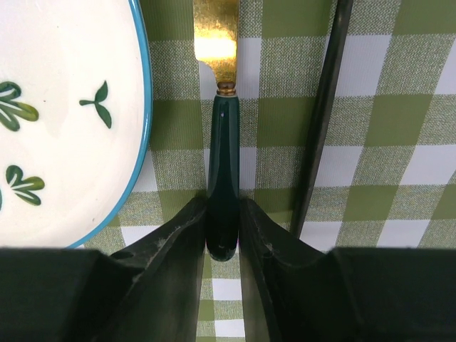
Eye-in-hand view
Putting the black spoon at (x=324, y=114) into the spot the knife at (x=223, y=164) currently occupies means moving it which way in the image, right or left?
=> Left.
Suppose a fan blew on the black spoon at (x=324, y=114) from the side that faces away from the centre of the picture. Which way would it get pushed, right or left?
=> Left.
